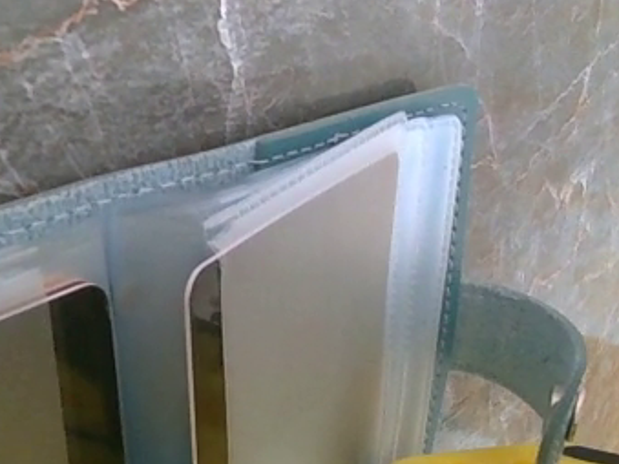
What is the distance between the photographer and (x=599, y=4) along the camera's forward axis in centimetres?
19.7

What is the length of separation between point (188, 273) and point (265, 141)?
3.0cm

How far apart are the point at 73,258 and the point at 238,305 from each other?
25mm

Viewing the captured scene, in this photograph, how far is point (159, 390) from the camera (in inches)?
3.36

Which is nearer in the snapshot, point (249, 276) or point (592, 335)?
point (249, 276)

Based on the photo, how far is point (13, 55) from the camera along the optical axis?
2.76 inches

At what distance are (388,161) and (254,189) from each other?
36 millimetres

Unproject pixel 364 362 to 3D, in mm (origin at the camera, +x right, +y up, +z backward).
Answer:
(9, -23, -131)

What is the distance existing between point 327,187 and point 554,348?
0.058m

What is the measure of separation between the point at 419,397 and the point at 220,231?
0.084 meters

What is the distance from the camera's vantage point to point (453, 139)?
13.2 cm

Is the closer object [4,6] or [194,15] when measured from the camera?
[4,6]

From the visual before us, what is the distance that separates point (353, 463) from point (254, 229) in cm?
6.7

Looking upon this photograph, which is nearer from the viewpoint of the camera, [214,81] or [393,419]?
[214,81]

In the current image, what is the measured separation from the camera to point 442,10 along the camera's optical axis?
13.6 centimetres

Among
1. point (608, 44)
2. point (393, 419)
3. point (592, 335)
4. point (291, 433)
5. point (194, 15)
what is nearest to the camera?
point (194, 15)

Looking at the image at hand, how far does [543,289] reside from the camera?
0.712 feet

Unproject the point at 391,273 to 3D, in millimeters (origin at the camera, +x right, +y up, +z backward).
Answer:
(14, -7, -131)

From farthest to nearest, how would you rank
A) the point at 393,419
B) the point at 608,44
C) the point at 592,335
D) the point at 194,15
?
the point at 592,335, the point at 608,44, the point at 393,419, the point at 194,15

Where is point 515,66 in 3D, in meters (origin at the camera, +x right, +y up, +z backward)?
(0.044, 0.036, -0.166)

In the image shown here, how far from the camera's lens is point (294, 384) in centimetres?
11.2

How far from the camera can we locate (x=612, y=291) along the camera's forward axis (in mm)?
277

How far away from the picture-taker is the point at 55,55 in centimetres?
7.4
